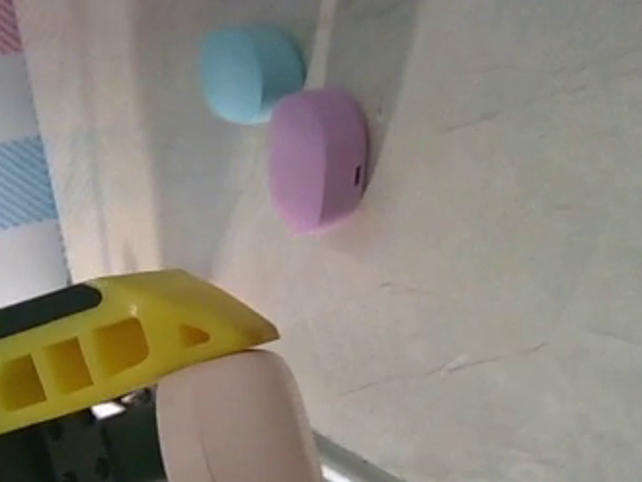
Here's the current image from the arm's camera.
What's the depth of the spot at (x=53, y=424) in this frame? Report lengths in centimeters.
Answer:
20.1 centimeters.
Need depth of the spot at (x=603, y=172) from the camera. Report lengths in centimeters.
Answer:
Approximately 23.1 centimeters.
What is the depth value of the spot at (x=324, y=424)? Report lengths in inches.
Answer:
I'd say 15.6 inches.
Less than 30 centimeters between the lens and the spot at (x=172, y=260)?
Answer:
no
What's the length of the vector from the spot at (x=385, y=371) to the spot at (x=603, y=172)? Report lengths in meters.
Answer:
About 0.143 meters, straight-line.
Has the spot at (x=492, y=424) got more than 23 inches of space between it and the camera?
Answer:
no
